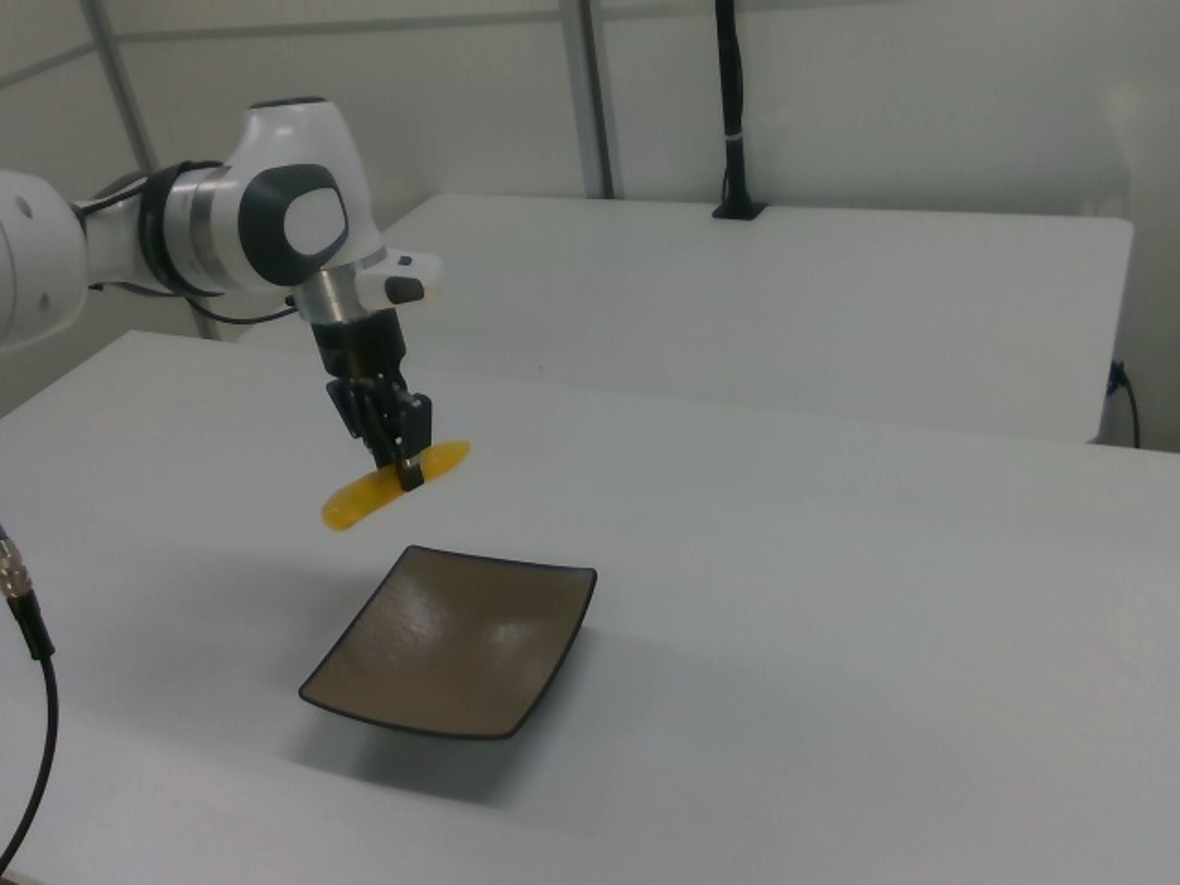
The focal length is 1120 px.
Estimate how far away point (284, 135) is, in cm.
87.0
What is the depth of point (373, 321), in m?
0.969
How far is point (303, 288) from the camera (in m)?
0.943
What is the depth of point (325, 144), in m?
0.894
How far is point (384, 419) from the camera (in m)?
1.013
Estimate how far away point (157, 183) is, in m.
0.869
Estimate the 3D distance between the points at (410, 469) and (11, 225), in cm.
46.7
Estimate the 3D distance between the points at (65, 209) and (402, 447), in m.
0.403
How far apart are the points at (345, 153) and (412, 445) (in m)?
0.259
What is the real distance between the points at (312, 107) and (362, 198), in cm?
8.3
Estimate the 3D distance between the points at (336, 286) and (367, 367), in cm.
7.9
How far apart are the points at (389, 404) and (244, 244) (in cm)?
22.2
